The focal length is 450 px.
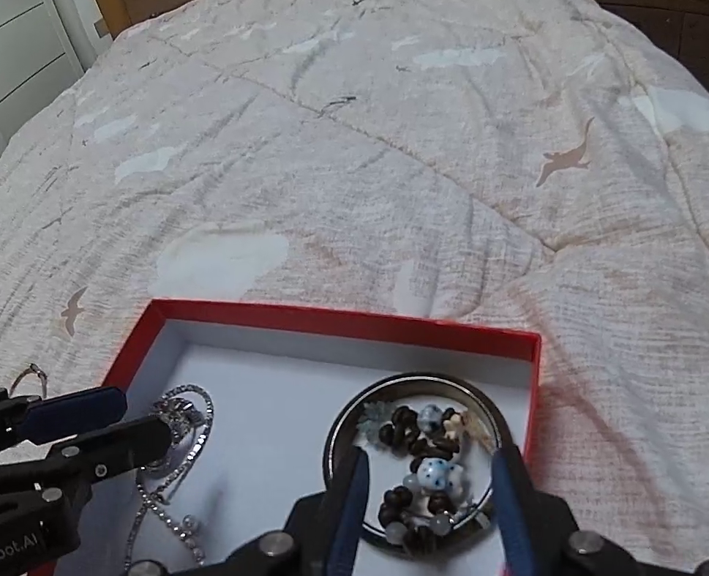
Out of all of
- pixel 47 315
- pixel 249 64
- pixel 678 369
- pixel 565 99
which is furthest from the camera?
pixel 249 64

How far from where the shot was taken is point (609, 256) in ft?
0.607

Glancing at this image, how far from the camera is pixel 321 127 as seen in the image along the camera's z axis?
39.3 centimetres

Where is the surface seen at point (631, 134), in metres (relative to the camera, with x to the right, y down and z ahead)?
(0.174, -0.107, 0.242)

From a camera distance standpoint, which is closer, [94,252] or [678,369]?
[678,369]

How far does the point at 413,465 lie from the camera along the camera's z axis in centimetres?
16.2

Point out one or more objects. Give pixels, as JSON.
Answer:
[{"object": "bangle", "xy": [337, 426]}]

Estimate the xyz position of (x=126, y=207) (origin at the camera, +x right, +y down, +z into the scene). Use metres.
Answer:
(-0.230, -0.084, 0.404)

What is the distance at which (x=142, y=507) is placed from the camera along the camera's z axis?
0.192 metres

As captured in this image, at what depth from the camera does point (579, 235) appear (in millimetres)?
210

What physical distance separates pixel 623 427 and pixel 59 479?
0.641 ft

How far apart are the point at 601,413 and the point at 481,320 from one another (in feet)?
0.244

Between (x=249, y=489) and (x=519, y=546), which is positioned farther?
(x=249, y=489)

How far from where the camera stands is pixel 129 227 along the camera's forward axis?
37.1 cm

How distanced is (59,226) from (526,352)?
0.524 metres

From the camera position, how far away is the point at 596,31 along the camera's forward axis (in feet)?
1.225

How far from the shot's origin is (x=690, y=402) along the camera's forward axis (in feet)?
0.433

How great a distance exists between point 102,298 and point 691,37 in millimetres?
1583
